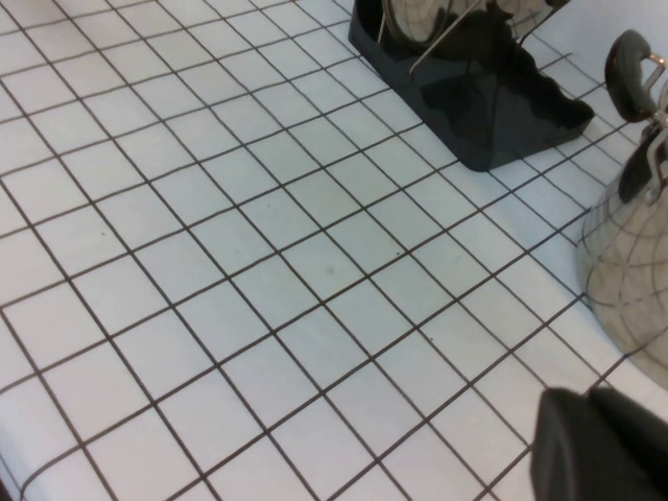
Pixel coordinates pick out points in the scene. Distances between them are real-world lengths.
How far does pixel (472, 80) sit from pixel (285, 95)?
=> It comes to 16.3 centimetres.
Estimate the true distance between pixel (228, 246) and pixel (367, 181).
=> Looks like 13.2 centimetres.
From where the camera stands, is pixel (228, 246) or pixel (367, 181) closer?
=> Closer: pixel (228, 246)
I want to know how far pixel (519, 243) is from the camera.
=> Maybe 48.1 centimetres.
